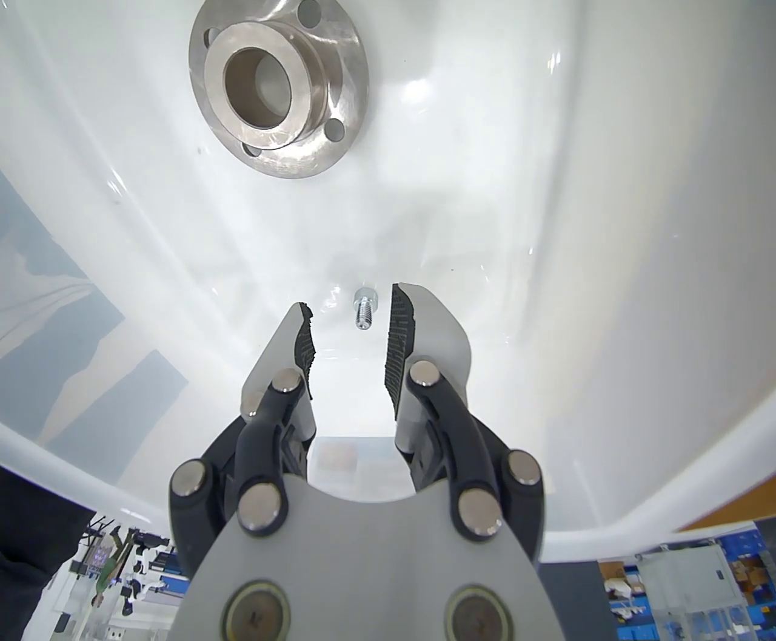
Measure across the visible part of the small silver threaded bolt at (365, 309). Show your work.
Real span: about 2.2 cm
Edge pixels: (365, 287), (365, 329)
Span in pixels = 329 - 287 = 42 px
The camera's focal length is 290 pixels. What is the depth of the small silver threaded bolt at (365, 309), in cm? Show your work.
Depth = focal length * real span / span in pixels = 290 * 2.2 / 42 = 15.2 cm
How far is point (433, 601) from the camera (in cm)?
4.6
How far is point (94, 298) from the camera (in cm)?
16.6
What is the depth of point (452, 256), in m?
0.13
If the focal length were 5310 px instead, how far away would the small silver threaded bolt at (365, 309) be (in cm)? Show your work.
Depth = focal length * real span / span in pixels = 5310 * 2.2 / 42 = 278.1 cm
